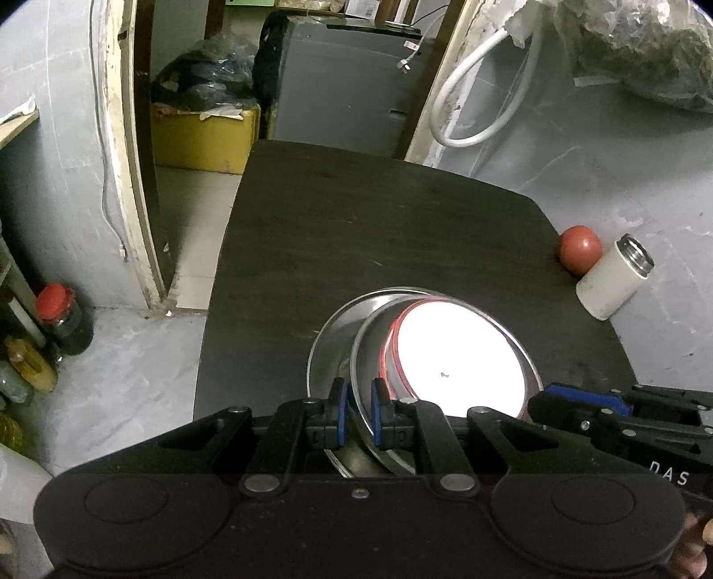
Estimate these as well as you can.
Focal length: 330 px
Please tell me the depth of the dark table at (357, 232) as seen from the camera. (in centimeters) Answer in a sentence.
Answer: Measured from the camera, the dark table at (357, 232) is 32.8 cm away.
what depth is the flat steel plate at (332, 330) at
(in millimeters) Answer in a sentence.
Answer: The camera sees the flat steel plate at (332, 330) at a depth of 201 mm.
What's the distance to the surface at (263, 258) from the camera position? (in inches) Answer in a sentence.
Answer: The z-distance from the camera to the surface at (263, 258) is 10.8 in.
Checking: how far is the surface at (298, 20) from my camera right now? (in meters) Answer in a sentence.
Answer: The z-distance from the camera to the surface at (298, 20) is 0.730 m.
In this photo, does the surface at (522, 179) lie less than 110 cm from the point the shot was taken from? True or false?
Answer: true
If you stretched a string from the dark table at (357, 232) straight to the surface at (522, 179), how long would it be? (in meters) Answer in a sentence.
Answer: Between the dark table at (357, 232) and the surface at (522, 179), the distance is 0.430 m.
